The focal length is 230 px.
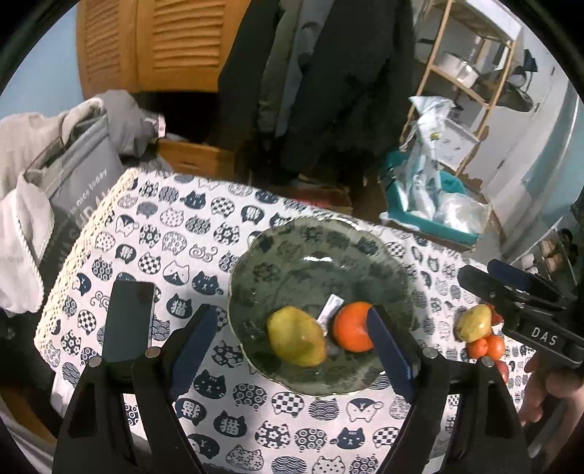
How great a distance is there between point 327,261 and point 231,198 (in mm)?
191

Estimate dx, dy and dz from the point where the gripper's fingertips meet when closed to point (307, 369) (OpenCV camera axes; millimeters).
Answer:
(23, 126, 131)

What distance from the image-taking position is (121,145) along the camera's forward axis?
1.498 ft

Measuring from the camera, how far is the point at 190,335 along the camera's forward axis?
0.083 metres

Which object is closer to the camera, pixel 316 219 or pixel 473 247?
pixel 316 219

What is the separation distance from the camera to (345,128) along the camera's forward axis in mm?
523

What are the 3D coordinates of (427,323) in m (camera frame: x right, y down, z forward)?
(0.225, 0.126, 0.301)

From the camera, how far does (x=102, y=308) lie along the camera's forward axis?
0.765 feet

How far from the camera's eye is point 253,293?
0.309m

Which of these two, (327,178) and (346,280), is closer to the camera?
(346,280)

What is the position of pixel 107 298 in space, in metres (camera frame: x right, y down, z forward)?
(-0.271, 0.078, 0.244)

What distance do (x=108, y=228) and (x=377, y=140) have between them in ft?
2.060

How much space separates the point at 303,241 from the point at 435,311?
0.877 feet

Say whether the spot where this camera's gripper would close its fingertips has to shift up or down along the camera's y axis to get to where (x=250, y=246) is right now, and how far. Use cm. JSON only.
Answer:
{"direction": "up", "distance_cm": 3.4}

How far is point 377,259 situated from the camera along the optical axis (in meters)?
0.358

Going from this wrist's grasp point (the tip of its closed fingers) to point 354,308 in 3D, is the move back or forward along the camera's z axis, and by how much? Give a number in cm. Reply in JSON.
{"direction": "forward", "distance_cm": 13.3}

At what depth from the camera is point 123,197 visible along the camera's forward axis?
12.65 inches

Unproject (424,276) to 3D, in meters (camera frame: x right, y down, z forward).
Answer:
(0.245, 0.056, 0.354)

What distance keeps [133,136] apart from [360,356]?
752 mm

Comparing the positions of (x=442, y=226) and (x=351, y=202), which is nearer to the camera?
(x=442, y=226)

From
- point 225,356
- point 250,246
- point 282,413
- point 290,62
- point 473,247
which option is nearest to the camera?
point 282,413

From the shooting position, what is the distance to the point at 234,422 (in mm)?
198

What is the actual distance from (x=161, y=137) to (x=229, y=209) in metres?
0.591

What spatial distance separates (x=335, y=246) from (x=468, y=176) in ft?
6.048

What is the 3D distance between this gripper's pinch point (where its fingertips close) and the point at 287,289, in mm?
194

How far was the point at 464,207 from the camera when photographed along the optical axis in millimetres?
507

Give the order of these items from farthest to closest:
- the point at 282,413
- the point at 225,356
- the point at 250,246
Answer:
1. the point at 250,246
2. the point at 225,356
3. the point at 282,413
